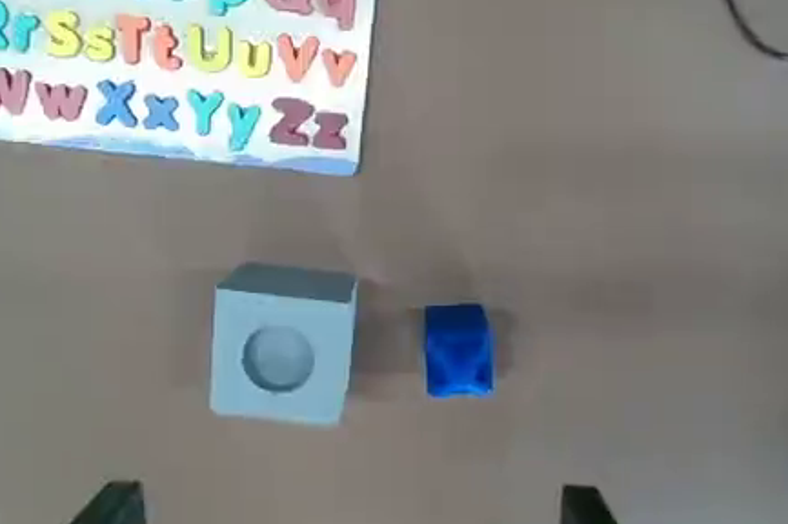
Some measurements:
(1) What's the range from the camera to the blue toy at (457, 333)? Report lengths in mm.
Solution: 493 millimeters.
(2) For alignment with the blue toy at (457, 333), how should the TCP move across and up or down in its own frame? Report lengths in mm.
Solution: Right: 47 millimeters / down: 39 millimeters.
